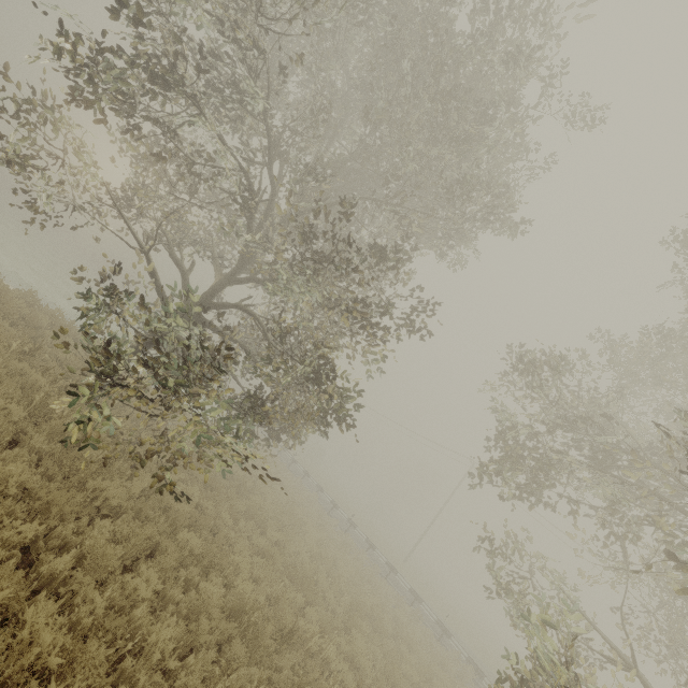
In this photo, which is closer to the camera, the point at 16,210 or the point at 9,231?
the point at 9,231

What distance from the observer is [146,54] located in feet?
19.5

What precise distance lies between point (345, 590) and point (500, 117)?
1720cm

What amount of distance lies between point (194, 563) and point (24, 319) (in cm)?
1042

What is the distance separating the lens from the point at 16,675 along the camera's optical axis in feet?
10.6

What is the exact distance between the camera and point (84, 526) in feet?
18.0

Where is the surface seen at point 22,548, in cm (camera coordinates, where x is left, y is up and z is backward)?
(444, -282, -474)

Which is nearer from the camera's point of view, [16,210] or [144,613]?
[144,613]

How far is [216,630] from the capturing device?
5.55 m

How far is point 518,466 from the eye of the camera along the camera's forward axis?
32.5 ft

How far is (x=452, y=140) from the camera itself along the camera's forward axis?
9648 millimetres

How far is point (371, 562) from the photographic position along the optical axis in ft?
71.7

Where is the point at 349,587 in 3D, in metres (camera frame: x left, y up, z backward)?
(-0.23, -9.58, -13.53)

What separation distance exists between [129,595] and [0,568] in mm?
1806

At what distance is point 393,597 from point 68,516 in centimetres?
1757

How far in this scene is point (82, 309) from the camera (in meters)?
6.25

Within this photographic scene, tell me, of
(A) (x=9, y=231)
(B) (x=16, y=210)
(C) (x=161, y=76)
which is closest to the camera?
(C) (x=161, y=76)

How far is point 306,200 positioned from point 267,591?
458 inches

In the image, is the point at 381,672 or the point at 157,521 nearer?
the point at 157,521

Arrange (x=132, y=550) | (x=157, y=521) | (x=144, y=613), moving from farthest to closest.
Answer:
(x=157, y=521) > (x=132, y=550) > (x=144, y=613)

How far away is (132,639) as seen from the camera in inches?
184

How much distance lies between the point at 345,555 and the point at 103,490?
1406cm
